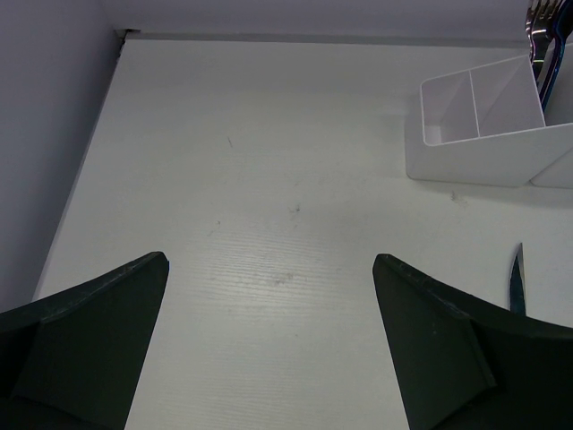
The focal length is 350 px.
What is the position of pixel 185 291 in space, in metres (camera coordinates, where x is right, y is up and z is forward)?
(-0.107, -0.079, 0.387)

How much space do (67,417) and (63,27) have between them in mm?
538

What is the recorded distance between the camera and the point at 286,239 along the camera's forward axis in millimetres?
407

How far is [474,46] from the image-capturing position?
20.75 inches

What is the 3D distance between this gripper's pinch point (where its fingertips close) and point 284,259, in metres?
0.25

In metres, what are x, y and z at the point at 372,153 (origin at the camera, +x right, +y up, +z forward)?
(0.117, 0.086, 0.451)

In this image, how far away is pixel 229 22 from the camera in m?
0.55

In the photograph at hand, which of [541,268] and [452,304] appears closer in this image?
[452,304]

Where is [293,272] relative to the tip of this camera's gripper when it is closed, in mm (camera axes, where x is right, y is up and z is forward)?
(18, -41, 241)

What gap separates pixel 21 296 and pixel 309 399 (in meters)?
0.35

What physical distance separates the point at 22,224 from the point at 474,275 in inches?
20.49

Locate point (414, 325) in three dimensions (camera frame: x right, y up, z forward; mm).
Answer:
(39, -31, 104)

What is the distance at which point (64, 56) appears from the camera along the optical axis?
1.518 feet

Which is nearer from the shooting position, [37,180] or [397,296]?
[397,296]

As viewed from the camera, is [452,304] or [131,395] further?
[131,395]

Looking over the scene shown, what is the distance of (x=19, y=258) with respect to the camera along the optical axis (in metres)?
0.41

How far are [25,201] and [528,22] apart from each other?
582mm

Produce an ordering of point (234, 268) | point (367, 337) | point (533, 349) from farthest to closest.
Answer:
point (234, 268), point (367, 337), point (533, 349)

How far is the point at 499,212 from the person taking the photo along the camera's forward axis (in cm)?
41.1

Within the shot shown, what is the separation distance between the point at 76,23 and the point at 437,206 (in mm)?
543

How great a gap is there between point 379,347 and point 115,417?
11.79 inches

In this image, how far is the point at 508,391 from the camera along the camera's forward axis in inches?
2.44

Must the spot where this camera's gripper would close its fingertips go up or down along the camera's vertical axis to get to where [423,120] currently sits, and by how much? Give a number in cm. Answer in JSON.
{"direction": "up", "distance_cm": 12.8}

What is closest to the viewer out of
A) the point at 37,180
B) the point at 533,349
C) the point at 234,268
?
the point at 533,349

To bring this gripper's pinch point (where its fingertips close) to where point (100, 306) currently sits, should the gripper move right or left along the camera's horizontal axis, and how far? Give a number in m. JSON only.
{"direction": "left", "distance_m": 0.045}

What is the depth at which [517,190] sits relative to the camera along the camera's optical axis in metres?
0.42

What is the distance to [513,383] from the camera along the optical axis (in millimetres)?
60
